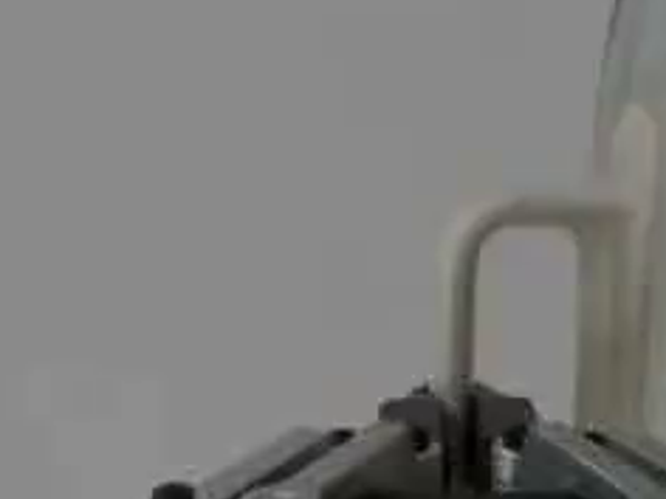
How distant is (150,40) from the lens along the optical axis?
0.475 m

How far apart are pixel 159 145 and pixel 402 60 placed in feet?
0.433

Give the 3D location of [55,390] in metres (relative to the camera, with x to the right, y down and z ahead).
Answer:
(-0.146, 0.073, 0.511)

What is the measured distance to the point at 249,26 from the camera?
471mm

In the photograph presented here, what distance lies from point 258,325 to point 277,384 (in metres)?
0.034

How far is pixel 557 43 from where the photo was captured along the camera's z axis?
1.519 ft

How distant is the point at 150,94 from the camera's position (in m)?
0.480

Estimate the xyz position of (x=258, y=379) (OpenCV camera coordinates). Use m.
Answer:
(-0.039, 0.068, 0.506)

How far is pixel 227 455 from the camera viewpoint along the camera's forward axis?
0.514m

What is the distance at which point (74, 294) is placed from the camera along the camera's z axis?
50.1 cm

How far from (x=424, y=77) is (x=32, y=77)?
20.0 centimetres

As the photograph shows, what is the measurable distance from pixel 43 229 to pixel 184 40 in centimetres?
12.3

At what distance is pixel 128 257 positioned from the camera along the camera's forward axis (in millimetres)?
496

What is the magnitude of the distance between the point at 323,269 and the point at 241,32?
129mm

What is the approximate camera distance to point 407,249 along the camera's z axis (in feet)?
1.601

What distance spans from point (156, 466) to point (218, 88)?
8.04 inches

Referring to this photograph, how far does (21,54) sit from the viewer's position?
0.480 metres

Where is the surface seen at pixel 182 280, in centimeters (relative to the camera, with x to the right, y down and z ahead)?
(-7.8, 1.5, 49.7)
